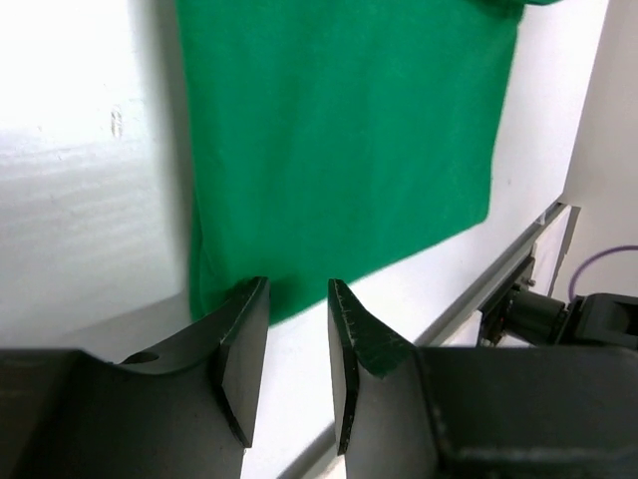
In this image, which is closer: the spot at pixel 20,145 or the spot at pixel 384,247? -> the spot at pixel 20,145
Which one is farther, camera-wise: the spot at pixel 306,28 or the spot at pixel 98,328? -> the spot at pixel 306,28
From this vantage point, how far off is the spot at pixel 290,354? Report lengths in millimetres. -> 197 mm
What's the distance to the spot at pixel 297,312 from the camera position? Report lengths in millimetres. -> 186 mm
